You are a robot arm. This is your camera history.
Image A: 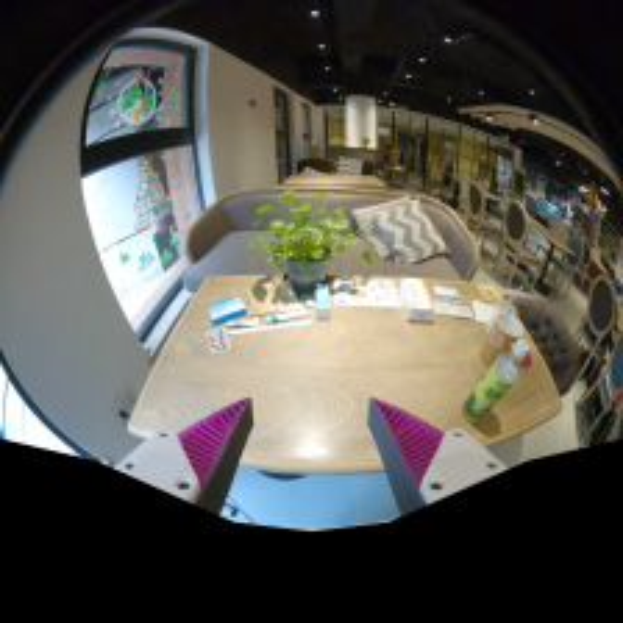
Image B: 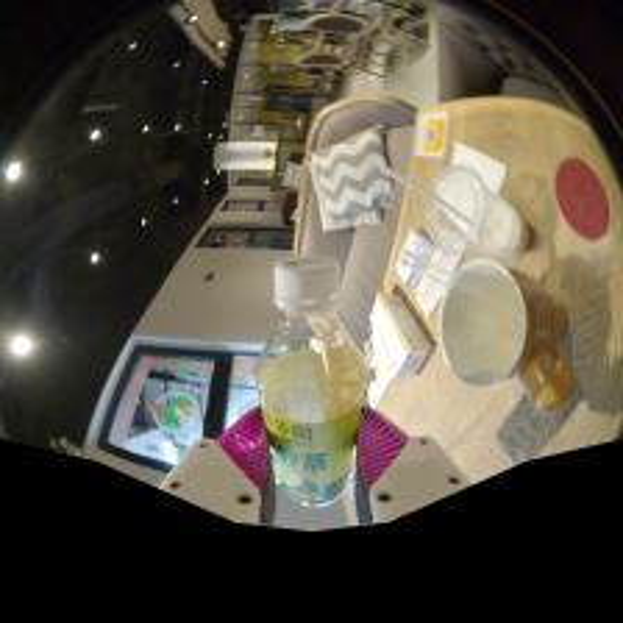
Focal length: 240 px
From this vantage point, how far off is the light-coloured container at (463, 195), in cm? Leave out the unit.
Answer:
16.9
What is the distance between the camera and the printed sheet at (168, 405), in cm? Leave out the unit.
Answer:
153.3
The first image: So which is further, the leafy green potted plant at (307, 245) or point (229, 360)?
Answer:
leafy green potted plant at (307, 245)
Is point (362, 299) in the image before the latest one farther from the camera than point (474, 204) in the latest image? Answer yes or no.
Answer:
yes
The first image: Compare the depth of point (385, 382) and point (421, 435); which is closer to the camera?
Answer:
point (421, 435)
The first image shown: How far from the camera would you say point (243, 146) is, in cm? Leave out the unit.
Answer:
201.0
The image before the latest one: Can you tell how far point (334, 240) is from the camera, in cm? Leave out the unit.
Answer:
69.8
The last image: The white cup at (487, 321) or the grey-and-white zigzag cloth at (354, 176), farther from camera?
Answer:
grey-and-white zigzag cloth
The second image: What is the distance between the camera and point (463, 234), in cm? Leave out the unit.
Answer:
17.4
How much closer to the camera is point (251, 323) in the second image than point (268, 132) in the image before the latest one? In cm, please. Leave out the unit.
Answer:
34.5
